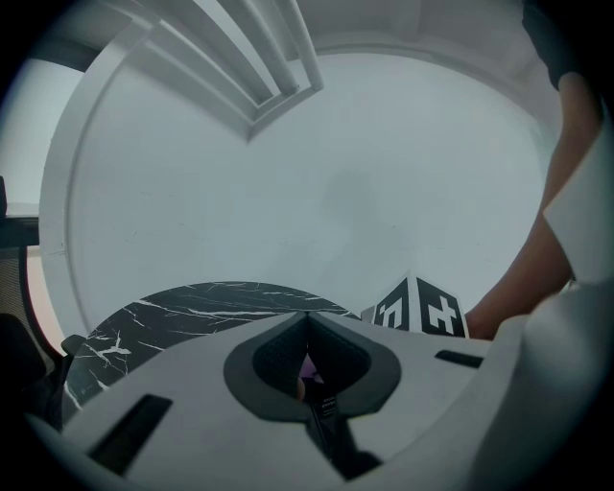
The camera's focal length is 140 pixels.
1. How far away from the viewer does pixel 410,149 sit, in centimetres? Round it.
Close to 60 cm.
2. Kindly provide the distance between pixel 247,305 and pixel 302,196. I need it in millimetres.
Approximately 628 mm.
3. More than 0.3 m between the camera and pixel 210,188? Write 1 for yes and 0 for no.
1
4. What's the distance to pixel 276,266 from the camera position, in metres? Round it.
Somewhere near 0.88 m.
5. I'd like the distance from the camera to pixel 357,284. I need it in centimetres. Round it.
Its depth is about 74 cm.
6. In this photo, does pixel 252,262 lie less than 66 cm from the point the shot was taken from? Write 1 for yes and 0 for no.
0
